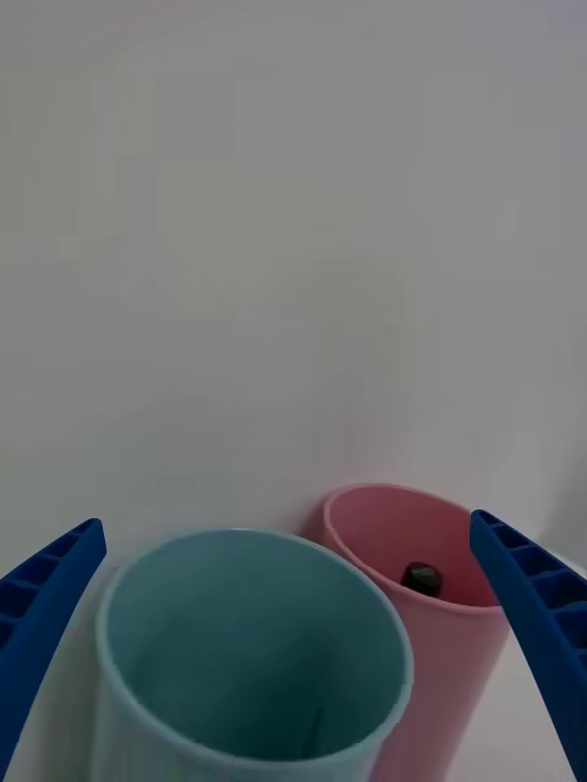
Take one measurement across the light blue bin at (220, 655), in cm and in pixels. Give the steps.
Physical span ≈ 15.8 cm
Opposite edges: (99, 655), (411, 655)
Span in the image = 411 - 99 = 312 px
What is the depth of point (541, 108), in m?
0.425
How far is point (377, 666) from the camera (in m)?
0.278
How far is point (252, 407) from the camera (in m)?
0.328
